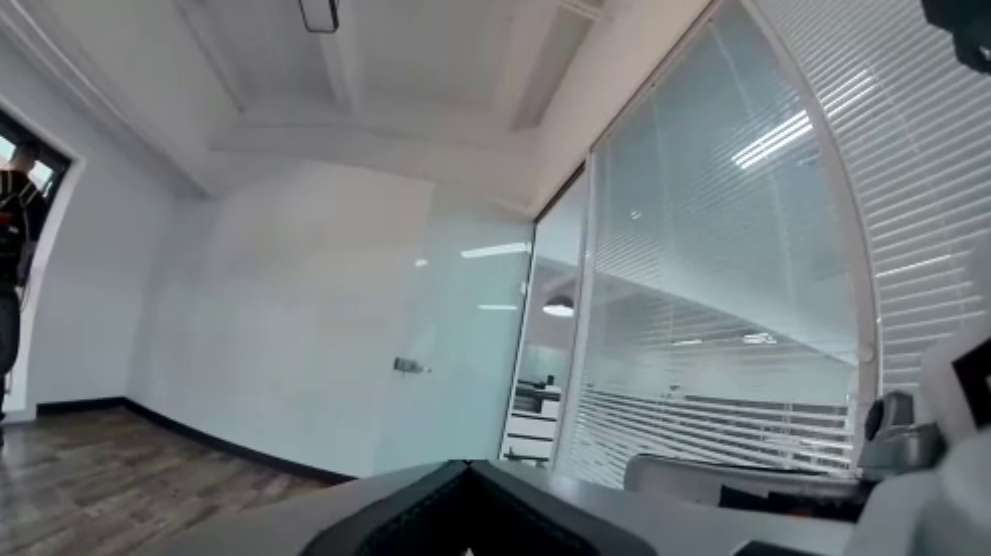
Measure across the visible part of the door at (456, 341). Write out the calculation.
Physical size ≈ 80.9 cm
Edges: (404, 330), (514, 353)
Size in the image = √((514 - 404)² + (353 - 330)²) = 112 px
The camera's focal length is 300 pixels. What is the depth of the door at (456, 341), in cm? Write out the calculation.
Distance from the camera = focal length · physical size / size in the image = 300 · 80.9 / 112 = 216.7 cm
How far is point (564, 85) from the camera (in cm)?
207.2
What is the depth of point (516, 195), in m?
2.576
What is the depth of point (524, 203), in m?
2.559
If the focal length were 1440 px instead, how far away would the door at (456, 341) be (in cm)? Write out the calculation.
Distance from the camera = focal length · physical size / size in the image = 1440 · 80.9 / 112 = 1040.1 cm
